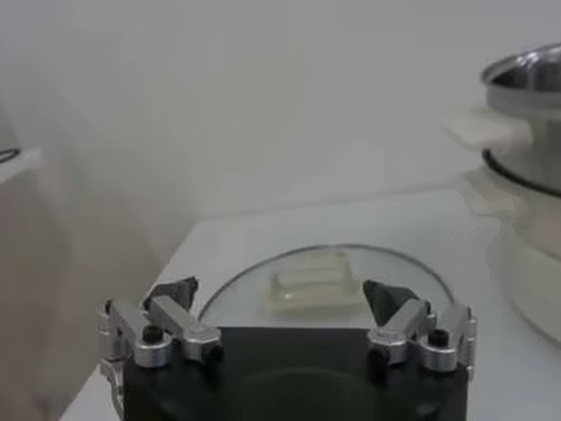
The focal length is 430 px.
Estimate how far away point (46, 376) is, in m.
1.070
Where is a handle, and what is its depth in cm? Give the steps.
Pixel: (482, 129)
Edge pixels: (443, 123), (533, 135)
Size in the image = √((533 − 443)² + (135 − 123)²) = 91 px
Real size ≈ 7.5 cm
Distance from the camera = focal length × real size / size in the image = 430 × 7.5 / 91 = 35.4 cm
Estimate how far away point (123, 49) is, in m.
0.713
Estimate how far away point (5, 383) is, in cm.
111.3
